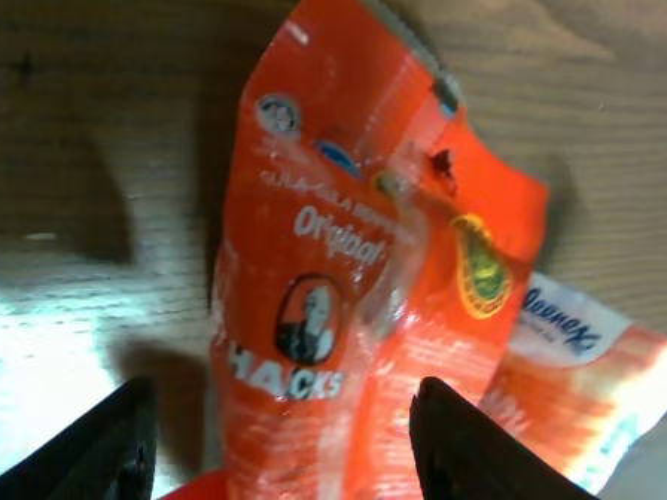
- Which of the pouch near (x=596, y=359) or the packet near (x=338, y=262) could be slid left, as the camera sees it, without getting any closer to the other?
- The packet.
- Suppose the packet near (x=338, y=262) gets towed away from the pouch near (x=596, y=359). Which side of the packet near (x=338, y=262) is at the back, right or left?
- Right.
